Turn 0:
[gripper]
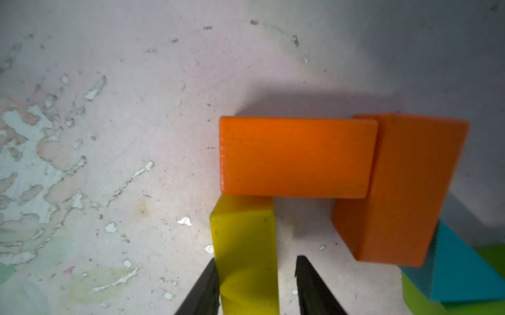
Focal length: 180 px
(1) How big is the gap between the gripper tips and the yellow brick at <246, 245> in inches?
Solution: 1.0 inches
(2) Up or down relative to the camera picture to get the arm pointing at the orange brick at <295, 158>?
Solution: up
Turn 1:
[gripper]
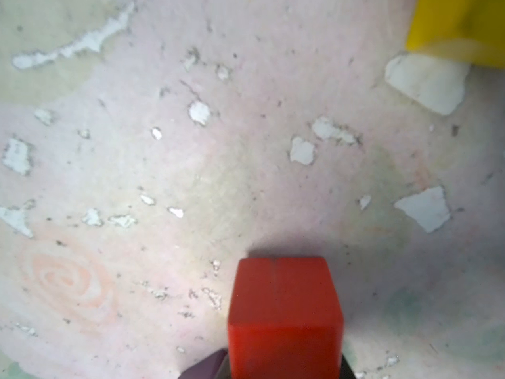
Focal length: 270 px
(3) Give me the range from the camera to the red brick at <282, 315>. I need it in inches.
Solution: 2.7 inches
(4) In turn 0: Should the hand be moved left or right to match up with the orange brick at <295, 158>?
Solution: right
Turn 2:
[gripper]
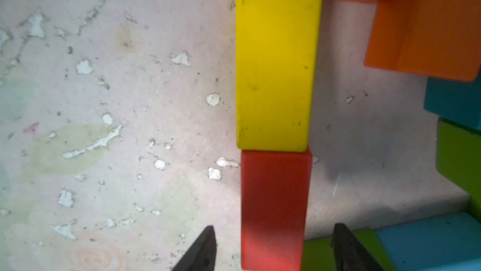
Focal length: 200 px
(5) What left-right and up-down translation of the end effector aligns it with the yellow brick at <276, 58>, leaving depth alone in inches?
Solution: 0.1 inches right; 2.9 inches up
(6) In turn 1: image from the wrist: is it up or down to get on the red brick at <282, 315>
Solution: up
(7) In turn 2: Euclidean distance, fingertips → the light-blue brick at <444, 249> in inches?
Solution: 3.8 inches
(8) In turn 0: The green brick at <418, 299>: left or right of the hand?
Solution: right
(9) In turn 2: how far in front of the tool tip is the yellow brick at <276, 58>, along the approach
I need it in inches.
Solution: 0.4 inches
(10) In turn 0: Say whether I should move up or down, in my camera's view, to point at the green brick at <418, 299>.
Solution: down
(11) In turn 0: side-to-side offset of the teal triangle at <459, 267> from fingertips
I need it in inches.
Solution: 3.6 inches right
